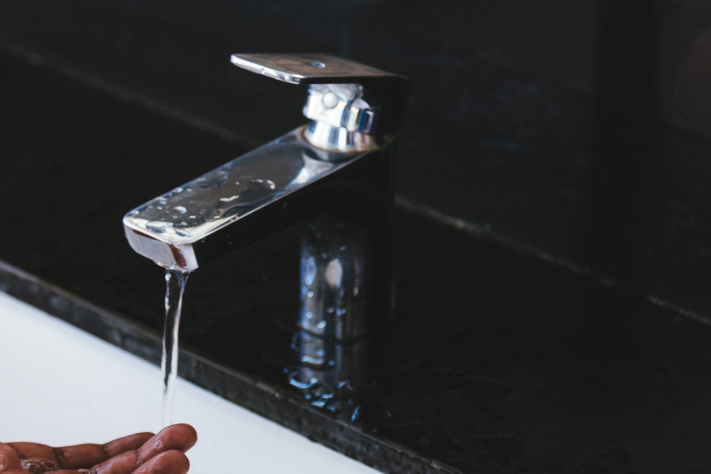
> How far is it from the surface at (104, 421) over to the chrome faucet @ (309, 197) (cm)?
Straight line: 20 centimeters.
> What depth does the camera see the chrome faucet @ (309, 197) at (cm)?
92 centimeters from the camera.
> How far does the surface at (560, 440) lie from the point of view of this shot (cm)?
Roughly 92 centimeters.
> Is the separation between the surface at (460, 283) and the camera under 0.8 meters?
No.
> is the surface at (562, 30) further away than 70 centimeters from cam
Yes.
